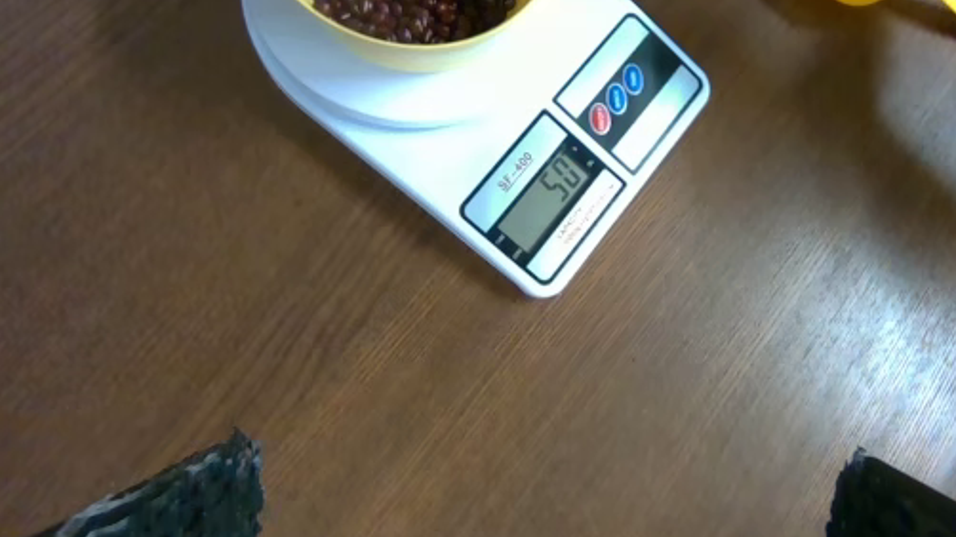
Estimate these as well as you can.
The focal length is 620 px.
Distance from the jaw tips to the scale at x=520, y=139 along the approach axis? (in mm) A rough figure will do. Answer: 223 mm.
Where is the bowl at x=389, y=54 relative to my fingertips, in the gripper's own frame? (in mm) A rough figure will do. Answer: Left 65 mm, up 40 mm and forward 183 mm.
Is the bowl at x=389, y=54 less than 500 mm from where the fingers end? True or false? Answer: True.
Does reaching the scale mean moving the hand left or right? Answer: Left.
